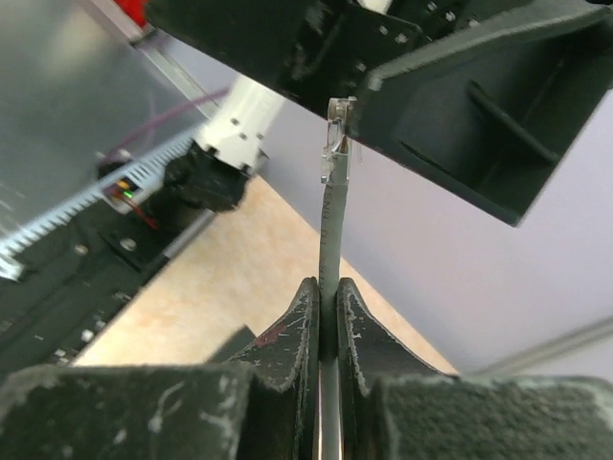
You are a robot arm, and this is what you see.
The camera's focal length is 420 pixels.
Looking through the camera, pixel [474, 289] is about 870 mm away.
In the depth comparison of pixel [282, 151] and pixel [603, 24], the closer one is pixel [603, 24].
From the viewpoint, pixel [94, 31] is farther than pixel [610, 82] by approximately 593 mm.
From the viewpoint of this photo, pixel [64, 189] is 518 mm away.
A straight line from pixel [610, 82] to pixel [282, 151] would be 756 mm long.
